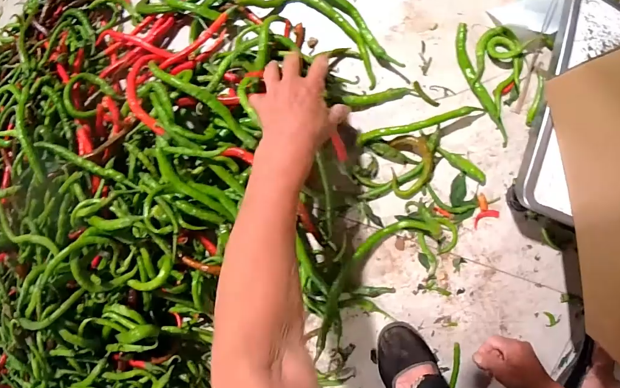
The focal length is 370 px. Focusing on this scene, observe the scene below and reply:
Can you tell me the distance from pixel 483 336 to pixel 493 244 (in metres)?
0.15

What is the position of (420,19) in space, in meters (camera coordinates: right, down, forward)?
(0.146, -0.255, 0.479)

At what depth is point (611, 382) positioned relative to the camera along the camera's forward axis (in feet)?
1.24

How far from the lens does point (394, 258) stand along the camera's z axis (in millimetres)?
521

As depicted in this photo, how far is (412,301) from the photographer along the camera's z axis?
0.52 metres

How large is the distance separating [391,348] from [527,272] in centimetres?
23.7

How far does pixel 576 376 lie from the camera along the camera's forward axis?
0.43 metres

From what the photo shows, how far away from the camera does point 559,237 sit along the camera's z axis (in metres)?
0.47

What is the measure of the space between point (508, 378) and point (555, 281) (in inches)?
7.86

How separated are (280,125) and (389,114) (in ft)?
0.65

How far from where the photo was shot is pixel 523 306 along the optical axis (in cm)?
48.6

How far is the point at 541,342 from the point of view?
1.595 feet

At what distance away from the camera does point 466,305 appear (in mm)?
507

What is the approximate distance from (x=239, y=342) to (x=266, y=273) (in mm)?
58

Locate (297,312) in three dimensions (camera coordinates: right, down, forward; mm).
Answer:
(-12, 97, 300)

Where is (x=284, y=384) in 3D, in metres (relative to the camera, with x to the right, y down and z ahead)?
(-0.023, 0.138, 0.248)

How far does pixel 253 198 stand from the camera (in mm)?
331
